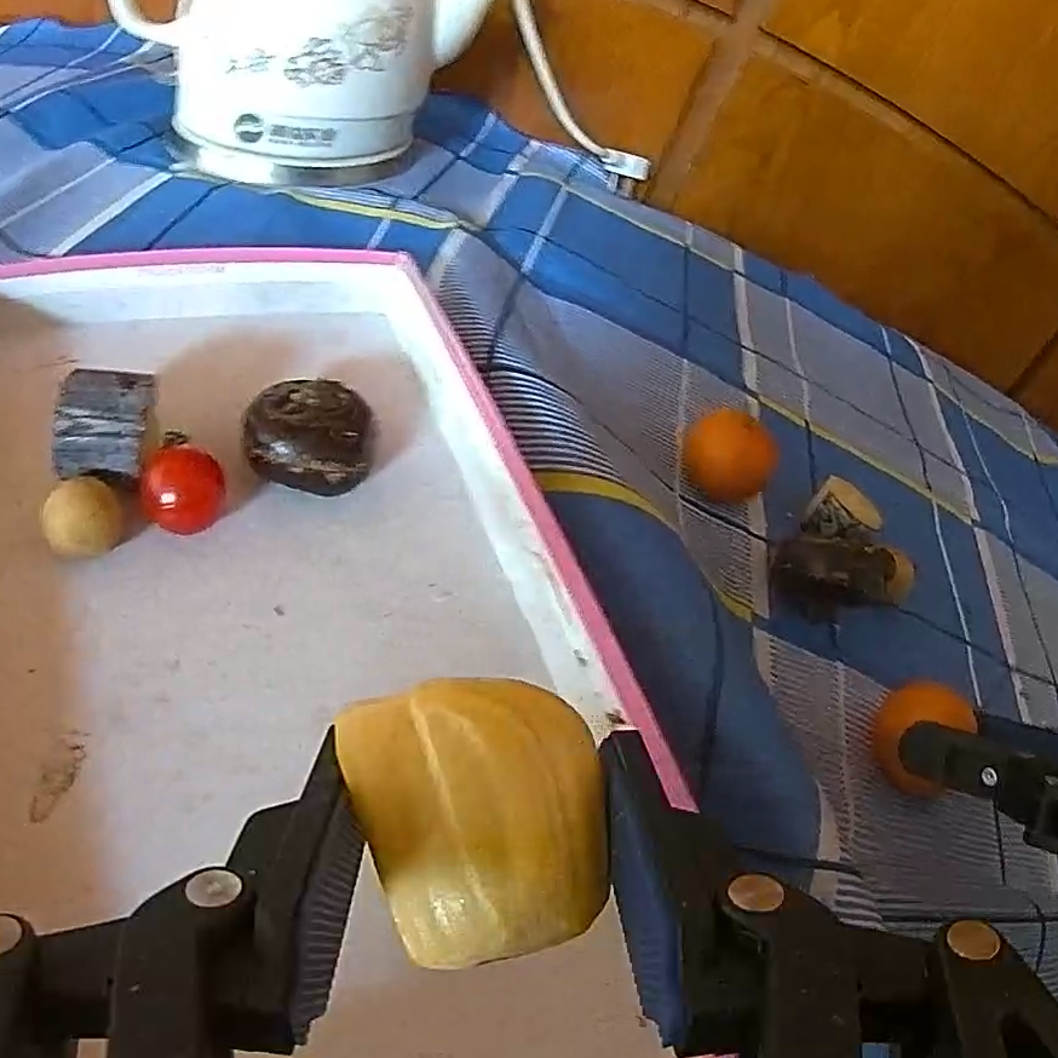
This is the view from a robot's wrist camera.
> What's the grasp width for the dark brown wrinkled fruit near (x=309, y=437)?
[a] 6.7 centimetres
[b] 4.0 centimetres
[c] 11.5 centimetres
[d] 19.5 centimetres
b
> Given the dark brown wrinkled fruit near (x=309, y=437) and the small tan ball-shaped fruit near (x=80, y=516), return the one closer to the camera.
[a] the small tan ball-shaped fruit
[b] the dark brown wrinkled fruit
a
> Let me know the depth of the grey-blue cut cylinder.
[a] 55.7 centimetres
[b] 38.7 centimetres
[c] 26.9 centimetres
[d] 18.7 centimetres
d
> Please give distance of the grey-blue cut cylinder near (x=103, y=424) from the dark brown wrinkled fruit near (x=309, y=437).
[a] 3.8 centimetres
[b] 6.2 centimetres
b
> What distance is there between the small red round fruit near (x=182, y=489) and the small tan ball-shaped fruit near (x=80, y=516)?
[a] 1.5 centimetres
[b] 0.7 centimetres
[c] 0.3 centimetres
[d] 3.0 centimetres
d
